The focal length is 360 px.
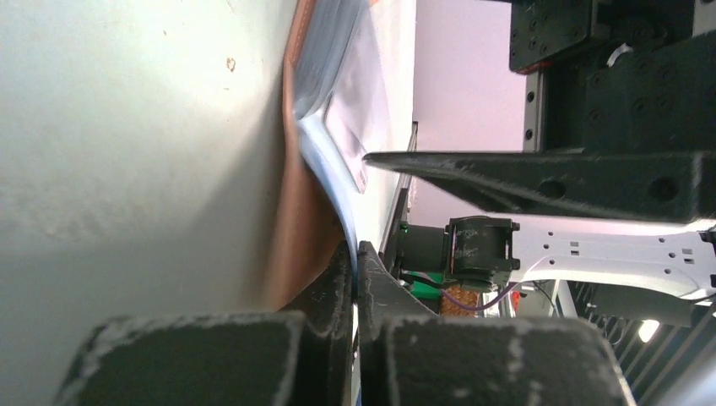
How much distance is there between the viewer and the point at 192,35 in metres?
0.08

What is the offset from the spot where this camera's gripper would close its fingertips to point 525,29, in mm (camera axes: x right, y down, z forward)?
(88, -109, 38)

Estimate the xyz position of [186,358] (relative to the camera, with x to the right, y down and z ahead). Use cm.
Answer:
(-1.5, 1.3, 3.1)

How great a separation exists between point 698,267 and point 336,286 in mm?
448

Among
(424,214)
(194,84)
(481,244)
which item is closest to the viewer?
(194,84)

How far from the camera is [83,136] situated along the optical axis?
6.1cm

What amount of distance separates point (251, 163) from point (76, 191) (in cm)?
5.8

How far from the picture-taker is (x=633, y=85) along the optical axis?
13.3 cm

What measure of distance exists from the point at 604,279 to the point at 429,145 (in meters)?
0.42

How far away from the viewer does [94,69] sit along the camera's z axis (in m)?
0.06

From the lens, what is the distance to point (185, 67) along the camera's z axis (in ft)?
0.27

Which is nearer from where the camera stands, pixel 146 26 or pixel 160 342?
pixel 160 342

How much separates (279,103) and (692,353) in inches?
112.73

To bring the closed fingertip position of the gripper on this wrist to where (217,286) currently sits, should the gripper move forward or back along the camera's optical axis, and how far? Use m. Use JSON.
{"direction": "back", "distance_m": 0.045}

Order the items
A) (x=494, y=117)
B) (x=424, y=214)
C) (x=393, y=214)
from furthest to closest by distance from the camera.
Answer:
1. (x=424, y=214)
2. (x=494, y=117)
3. (x=393, y=214)

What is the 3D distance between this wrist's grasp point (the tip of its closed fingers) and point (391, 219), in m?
0.33

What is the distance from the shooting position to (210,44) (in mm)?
91

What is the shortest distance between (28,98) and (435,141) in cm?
71.8

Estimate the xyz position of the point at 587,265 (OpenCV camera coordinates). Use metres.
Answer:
(0.252, 0.067, 0.399)

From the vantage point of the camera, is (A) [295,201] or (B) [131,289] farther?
(A) [295,201]

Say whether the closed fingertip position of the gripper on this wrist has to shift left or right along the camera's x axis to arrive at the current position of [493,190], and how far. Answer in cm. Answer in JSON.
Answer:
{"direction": "right", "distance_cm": 6.3}

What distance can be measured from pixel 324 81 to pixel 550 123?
0.401ft

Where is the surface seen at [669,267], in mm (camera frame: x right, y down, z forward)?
(324, 66, 376)

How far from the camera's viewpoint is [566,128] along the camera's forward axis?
0.605ft

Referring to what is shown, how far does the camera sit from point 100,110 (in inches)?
2.50

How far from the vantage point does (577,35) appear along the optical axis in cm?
15.9

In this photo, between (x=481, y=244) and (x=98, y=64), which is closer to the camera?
(x=98, y=64)
